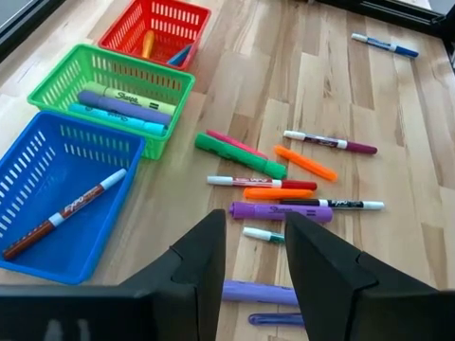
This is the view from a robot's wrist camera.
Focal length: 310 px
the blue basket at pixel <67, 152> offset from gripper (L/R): Left: 19.8 cm.
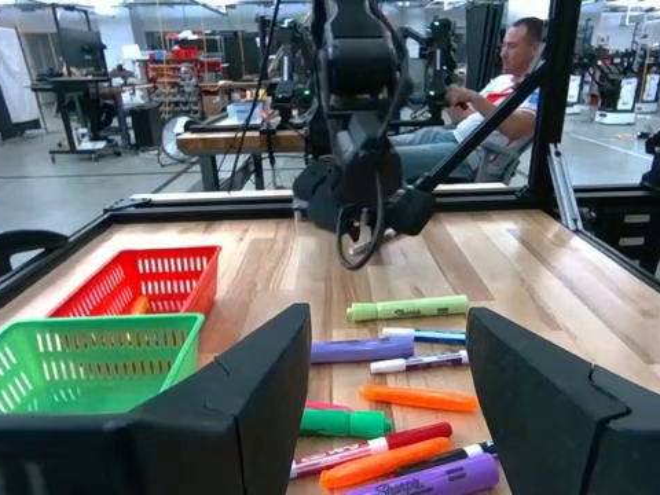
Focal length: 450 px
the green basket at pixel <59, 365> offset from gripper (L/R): Left: 25.1 cm.
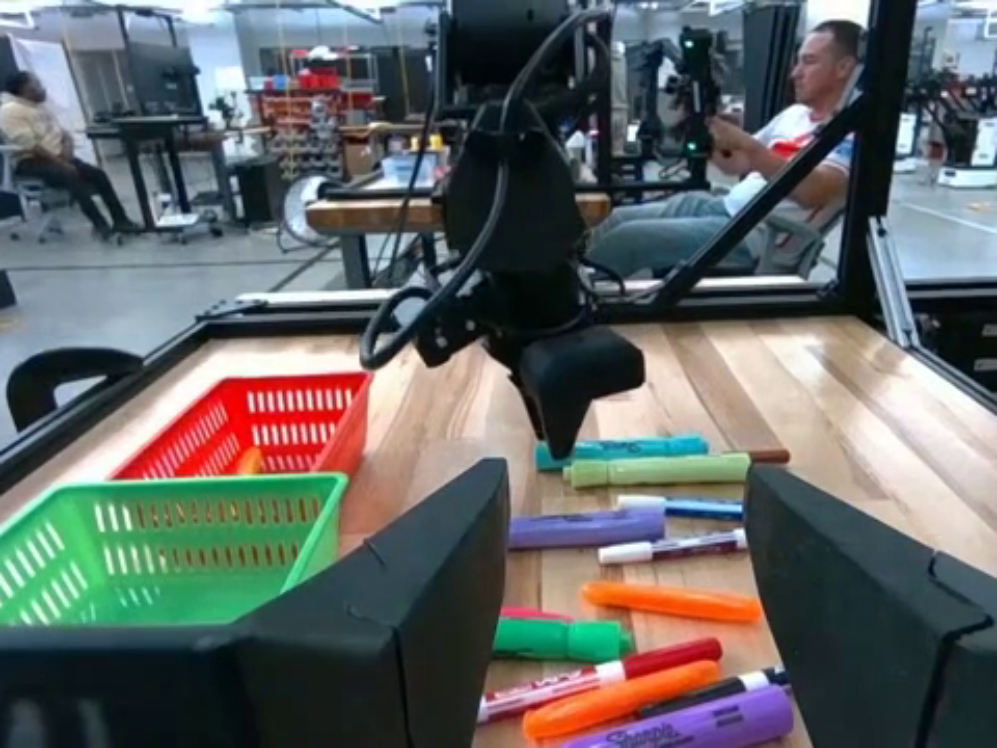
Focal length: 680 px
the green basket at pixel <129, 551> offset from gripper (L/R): Left: 25.1 cm.
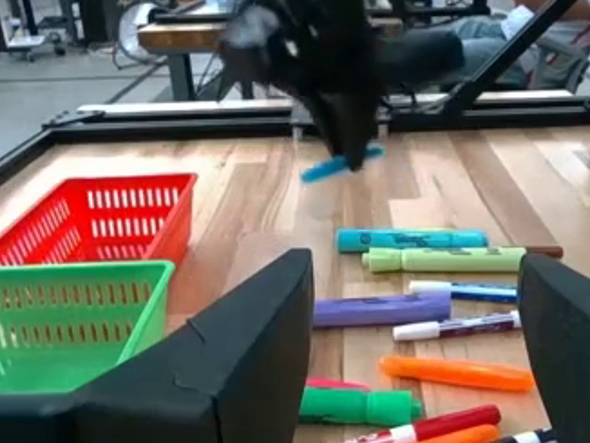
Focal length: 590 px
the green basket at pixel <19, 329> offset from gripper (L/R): Left: 22.9 cm.
